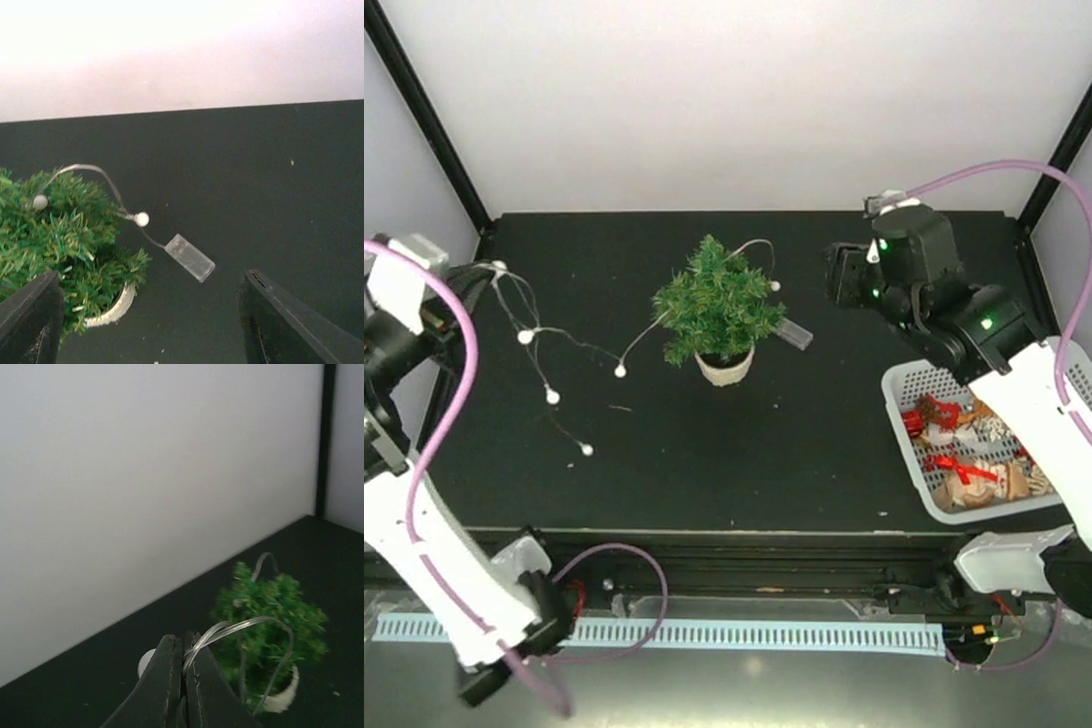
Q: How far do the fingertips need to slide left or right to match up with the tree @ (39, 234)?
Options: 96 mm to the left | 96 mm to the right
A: 96 mm to the left
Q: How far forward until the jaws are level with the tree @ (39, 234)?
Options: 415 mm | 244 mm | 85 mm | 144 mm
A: 144 mm
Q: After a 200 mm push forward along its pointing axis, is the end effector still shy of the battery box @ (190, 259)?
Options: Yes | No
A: Yes
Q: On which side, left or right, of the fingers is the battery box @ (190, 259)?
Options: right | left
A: right
